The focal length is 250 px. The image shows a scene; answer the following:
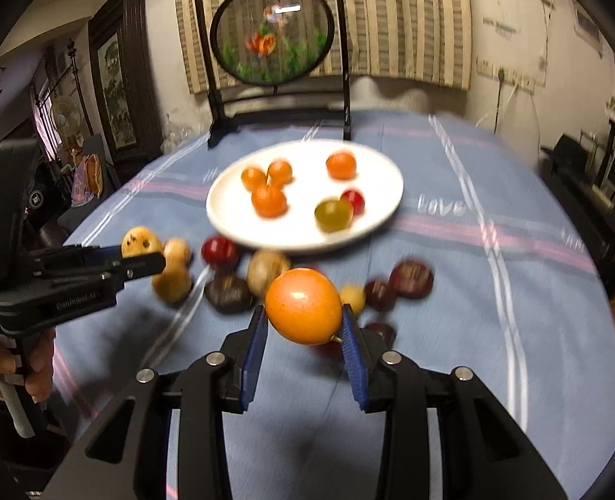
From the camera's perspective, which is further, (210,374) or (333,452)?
(333,452)

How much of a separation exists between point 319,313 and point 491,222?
0.911ft

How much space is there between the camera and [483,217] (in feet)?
0.838

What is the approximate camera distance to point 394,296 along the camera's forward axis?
7.47 inches

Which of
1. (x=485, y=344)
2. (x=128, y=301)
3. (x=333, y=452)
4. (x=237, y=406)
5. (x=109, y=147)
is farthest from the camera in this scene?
(x=109, y=147)

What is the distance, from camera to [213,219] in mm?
262

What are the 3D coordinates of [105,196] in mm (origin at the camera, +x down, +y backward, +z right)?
(-421, -1428, -1593)

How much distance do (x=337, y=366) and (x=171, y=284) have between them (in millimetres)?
168

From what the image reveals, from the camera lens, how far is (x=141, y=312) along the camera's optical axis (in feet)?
0.699

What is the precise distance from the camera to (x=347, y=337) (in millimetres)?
95

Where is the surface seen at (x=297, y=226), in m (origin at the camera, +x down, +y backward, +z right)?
(-0.027, -0.281, -0.012)

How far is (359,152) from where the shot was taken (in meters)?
0.360

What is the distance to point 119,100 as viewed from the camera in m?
1.042

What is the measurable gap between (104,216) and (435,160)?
63.5 cm

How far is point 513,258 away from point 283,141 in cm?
47.5

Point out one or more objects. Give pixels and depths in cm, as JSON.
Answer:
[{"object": "orange fruit", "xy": [303, 306], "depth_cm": 10.4}]

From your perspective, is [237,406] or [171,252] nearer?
[237,406]

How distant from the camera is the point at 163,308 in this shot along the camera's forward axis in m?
0.217
